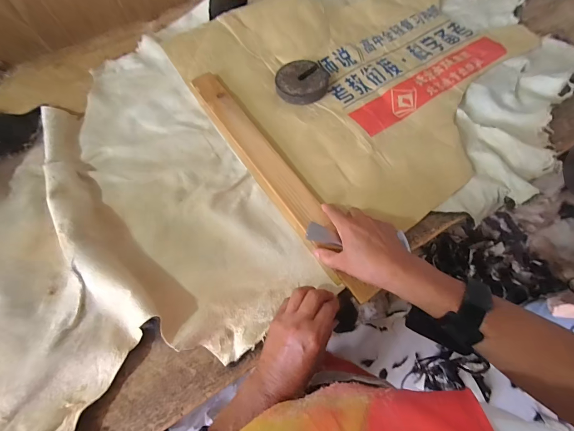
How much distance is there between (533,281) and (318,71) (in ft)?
4.191

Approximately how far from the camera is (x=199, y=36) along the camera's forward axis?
0.588 m

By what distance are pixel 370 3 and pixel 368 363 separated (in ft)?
3.862

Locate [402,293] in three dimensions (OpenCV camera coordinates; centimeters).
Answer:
(12.6, 8.5, 31.1)

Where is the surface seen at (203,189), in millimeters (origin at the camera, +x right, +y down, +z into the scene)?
(-131, -40, 447)

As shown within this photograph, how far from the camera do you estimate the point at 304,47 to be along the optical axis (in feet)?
1.860

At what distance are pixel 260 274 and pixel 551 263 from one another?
1396mm

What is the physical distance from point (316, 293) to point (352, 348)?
0.962m

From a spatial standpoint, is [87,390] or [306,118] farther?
[306,118]

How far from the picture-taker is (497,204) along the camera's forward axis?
438 mm

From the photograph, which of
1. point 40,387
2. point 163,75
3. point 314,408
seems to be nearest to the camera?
point 314,408

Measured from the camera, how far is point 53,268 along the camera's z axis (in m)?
0.396

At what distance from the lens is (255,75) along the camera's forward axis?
1.790ft

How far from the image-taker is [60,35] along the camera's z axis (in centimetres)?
59.2

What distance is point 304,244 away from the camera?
41.1 centimetres

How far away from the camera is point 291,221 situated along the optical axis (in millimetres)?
422

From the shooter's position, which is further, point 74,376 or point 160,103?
point 160,103

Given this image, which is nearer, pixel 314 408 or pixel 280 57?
pixel 314 408

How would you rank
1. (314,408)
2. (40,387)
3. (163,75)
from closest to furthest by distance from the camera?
(314,408)
(40,387)
(163,75)

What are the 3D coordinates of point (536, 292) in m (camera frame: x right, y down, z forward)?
(1.028, 0.317, 1.173)

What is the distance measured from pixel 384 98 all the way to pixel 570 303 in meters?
0.878

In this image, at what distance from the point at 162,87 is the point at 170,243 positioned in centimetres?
32.1

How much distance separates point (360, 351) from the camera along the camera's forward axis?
1148 millimetres
